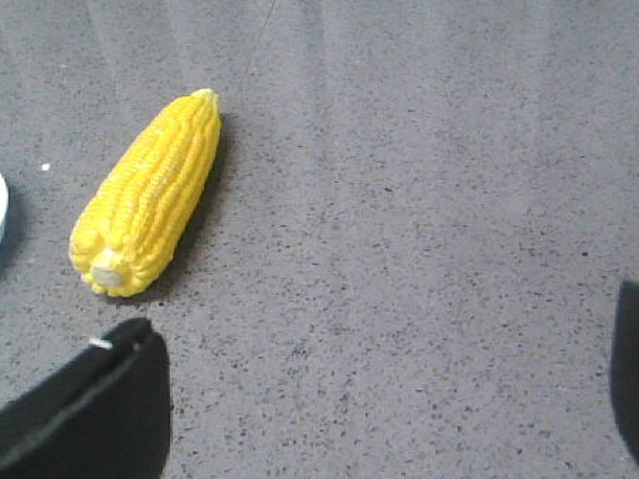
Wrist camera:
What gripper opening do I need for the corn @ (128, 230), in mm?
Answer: Around 47 millimeters
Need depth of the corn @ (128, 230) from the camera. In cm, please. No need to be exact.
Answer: Around 35 centimeters
